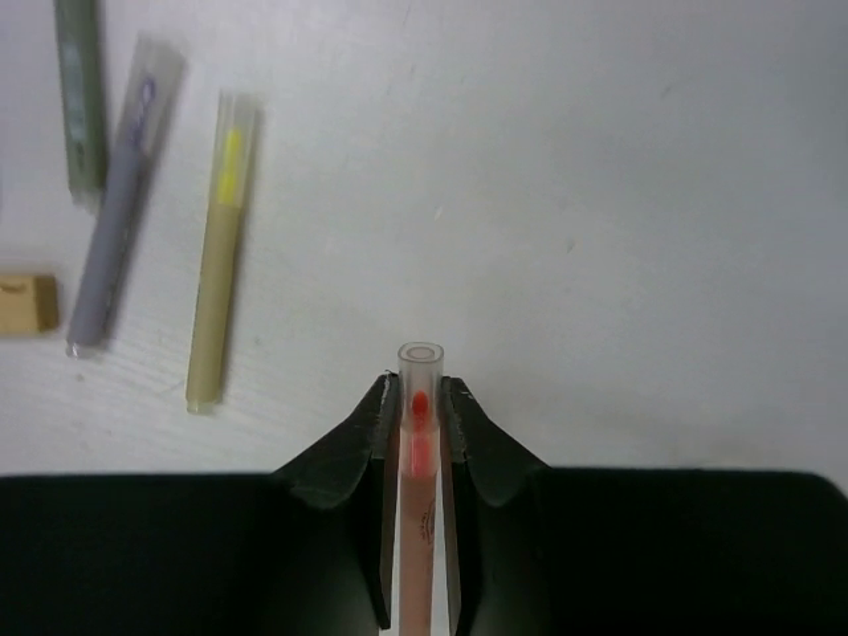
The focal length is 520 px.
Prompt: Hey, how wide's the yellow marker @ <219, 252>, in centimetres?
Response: 1.2 cm wide.

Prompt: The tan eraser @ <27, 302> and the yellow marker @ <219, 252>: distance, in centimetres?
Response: About 6.9 cm apart.

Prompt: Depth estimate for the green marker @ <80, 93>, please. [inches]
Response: About 6.8 in.

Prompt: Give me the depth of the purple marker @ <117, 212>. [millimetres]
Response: Somewhere near 182 mm.

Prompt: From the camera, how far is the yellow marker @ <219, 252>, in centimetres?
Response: Close to 18.6 cm.

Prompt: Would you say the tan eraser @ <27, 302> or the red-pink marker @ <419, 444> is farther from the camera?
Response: I think the tan eraser.

